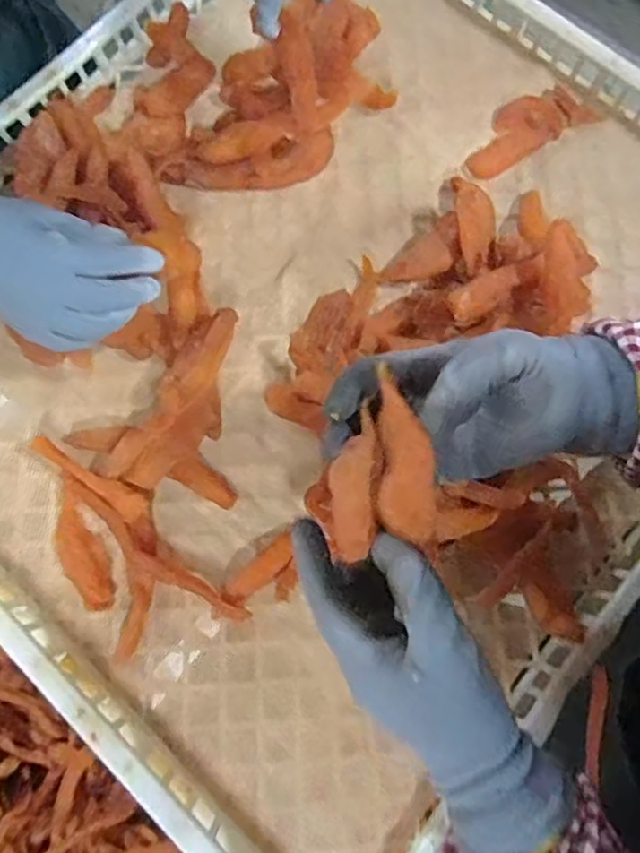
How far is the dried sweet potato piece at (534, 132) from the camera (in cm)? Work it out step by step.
Edges: (464, 172), (587, 104)
True span ≈ 12.5 cm
Apparent span = sqrt((587 - 464)^2 + (172 - 104)^2) = 141 px
Focal length ≈ 640 px
Depth = focal length * true span / apparent span = 640 * 12.5 / 141 = 56.7 cm
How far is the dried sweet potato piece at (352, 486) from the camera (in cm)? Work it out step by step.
Edges: (363, 407), (357, 562)
True span ≈ 8.1 cm
Apparent span = sqrt((363 - 357)^2 + (562 - 407)^2) = 155 px
Depth = focal length * true span / apparent span = 640 * 8.1 / 155 = 33.4 cm
